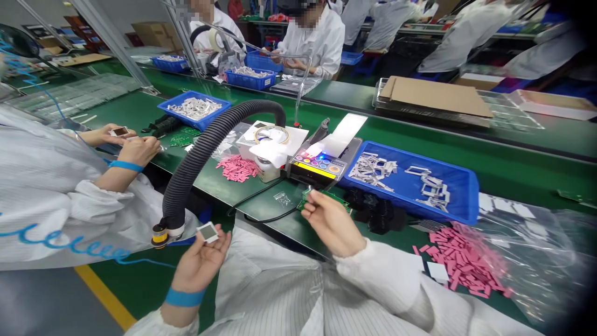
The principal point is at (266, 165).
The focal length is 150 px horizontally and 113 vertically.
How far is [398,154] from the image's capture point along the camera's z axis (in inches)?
15.48

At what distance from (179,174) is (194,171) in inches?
0.72

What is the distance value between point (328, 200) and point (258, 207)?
18.3 cm

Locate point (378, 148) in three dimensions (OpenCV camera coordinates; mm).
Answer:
(315, -63, 409)

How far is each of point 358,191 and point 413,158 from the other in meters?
0.196

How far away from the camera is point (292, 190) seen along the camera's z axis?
15.30 inches

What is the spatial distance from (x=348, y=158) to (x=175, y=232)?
36.6 centimetres

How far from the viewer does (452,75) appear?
2238 millimetres

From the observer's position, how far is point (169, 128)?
55.8 centimetres

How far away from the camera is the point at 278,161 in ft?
1.058

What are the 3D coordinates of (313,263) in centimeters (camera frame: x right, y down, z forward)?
(10.7, 29.5, 32.8)

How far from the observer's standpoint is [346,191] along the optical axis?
1.231ft

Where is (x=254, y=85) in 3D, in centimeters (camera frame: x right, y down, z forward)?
(-6.3, -54.9, 75.2)

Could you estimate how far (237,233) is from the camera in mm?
470

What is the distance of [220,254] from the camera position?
0.922ft

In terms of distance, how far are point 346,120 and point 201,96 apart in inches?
25.10

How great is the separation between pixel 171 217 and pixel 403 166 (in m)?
0.572

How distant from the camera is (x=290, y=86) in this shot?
0.758 meters
